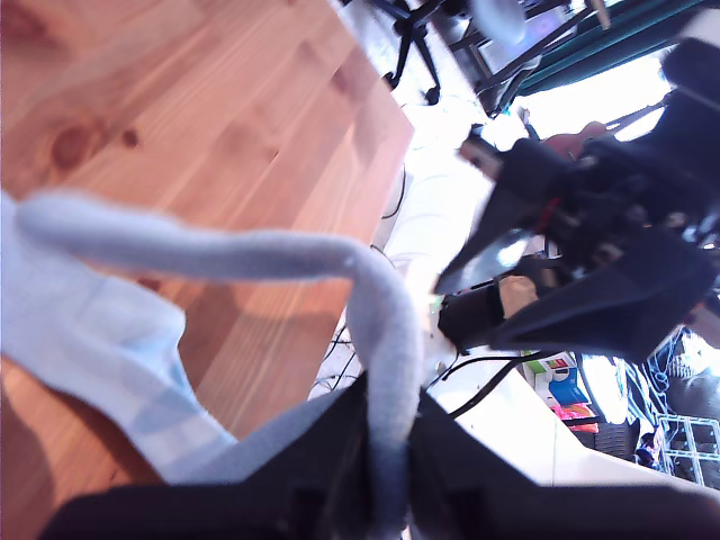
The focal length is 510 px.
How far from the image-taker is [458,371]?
0.536 m

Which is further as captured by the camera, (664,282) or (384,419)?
(664,282)

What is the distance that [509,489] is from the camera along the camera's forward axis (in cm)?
6.2

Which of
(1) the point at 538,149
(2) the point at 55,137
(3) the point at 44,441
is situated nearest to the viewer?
(1) the point at 538,149

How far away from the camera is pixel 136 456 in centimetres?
29.1

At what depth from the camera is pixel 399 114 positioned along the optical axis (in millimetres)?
646

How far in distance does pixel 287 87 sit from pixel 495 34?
1.707 metres

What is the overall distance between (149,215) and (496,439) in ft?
1.379

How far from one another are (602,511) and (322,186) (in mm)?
453

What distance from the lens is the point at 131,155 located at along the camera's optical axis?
338 mm

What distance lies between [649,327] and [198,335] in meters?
0.264

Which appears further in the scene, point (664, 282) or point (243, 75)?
point (243, 75)

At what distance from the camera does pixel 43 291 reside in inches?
10.47

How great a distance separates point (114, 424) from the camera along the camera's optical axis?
28.6 cm

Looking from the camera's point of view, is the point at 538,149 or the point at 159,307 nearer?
the point at 538,149

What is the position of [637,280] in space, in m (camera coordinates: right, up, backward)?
(0.099, -0.002, -0.188)

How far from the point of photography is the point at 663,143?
0.799 feet

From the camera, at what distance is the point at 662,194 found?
22.4 centimetres

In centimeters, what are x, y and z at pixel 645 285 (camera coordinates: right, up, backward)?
(10.1, -0.3, -18.6)

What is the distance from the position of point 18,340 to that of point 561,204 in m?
0.273

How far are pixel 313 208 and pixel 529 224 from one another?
266 millimetres

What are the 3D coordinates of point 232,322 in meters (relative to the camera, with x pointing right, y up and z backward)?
(-0.097, -0.033, -0.365)

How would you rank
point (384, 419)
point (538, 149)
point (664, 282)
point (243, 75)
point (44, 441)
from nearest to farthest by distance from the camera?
point (384, 419)
point (664, 282)
point (538, 149)
point (44, 441)
point (243, 75)
